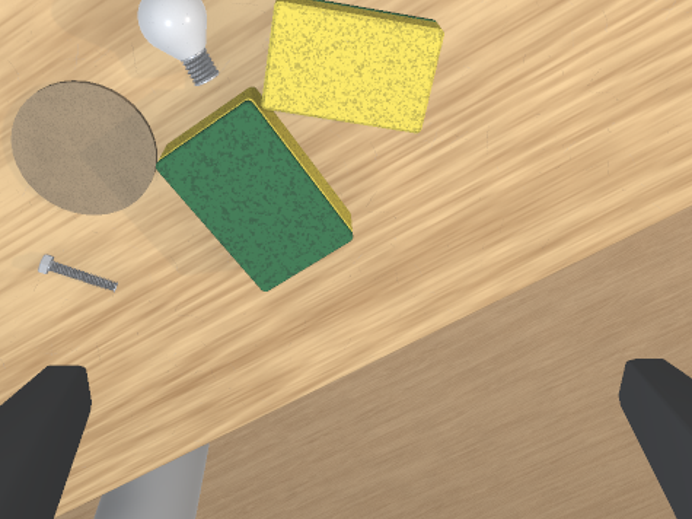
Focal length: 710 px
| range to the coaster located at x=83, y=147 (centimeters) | 44.2 |
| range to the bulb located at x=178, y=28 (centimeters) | 37.5 |
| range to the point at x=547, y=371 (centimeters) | 154.2 |
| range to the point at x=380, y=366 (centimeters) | 152.1 |
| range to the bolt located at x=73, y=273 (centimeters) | 48.2 |
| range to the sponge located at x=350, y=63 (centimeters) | 39.5 |
